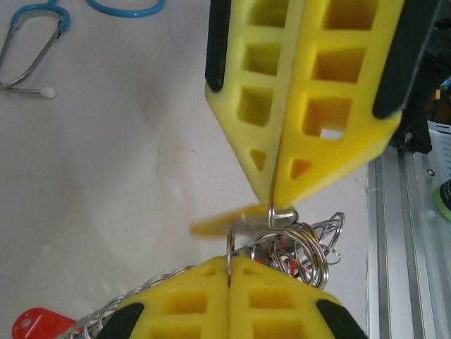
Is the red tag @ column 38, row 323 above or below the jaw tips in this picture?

In the picture, the red tag @ column 38, row 323 is below the jaw tips.

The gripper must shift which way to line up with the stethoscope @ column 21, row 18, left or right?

The answer is left.

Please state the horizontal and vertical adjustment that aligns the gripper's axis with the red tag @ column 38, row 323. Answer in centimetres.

Move 13.1 centimetres left and 10.6 centimetres down.

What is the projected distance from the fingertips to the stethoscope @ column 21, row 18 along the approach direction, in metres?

About 0.343 metres along the axis.

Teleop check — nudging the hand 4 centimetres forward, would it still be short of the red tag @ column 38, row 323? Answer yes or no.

Yes.

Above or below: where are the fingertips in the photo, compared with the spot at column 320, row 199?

In the photo, the fingertips are below the spot at column 320, row 199.

